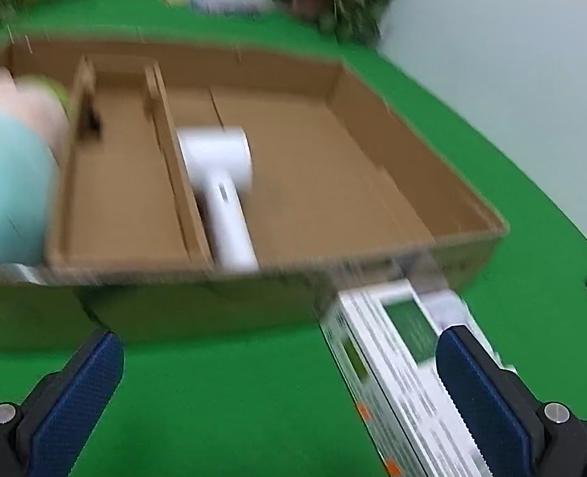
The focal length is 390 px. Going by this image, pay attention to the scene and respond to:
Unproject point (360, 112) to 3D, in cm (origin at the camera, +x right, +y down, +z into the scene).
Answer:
(8.6, -15.9, 46.9)

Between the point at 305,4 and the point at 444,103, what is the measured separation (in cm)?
53.5

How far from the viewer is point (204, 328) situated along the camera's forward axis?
22.9cm

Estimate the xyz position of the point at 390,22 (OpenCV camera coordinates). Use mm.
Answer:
(288, -620, 966)

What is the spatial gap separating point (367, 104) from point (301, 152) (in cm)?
11.6

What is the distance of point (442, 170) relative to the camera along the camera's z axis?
0.36 metres

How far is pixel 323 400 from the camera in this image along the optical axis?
0.23 m

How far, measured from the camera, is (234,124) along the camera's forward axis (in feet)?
1.40

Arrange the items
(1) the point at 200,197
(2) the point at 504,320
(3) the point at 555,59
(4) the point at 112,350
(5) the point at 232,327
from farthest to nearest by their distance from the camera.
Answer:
1. (3) the point at 555,59
2. (2) the point at 504,320
3. (1) the point at 200,197
4. (5) the point at 232,327
5. (4) the point at 112,350

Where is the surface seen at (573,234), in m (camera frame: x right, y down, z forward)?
(0.482, 0.001, 0.533)

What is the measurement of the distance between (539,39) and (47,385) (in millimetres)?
872

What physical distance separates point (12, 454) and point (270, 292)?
0.18 m

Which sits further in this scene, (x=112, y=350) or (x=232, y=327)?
(x=232, y=327)

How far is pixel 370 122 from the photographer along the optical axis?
0.45 metres

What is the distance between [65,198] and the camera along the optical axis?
192mm

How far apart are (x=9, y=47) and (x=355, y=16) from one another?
2.974 feet

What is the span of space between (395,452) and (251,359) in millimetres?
107

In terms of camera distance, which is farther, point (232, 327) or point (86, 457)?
point (232, 327)

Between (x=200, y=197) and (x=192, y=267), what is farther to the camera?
(x=200, y=197)

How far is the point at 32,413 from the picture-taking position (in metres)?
0.06

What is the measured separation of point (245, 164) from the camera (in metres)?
0.29

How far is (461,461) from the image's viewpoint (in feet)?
0.58

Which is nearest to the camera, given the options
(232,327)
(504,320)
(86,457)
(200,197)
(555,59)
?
(86,457)
